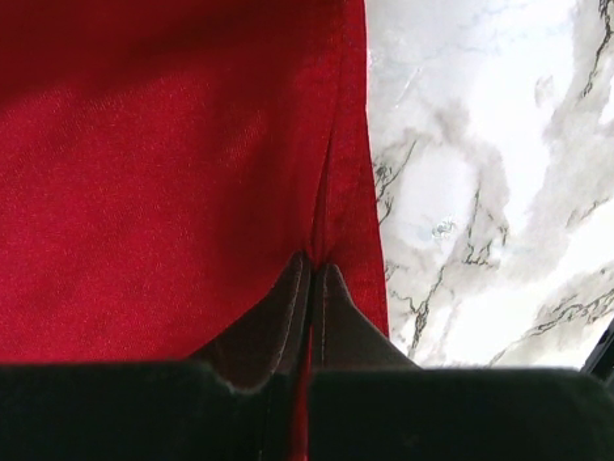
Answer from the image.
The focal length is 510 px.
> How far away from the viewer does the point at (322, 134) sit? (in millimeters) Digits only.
135
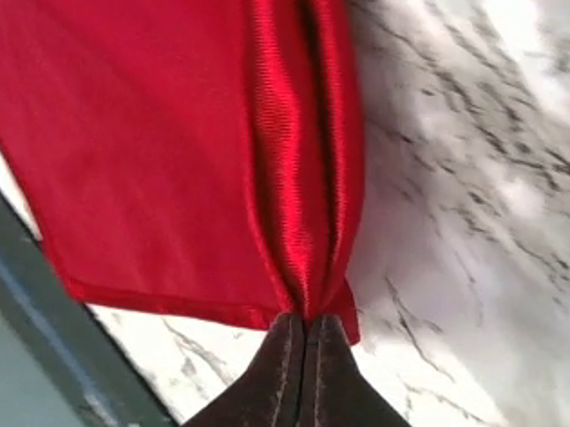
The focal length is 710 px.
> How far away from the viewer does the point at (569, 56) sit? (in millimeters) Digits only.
116
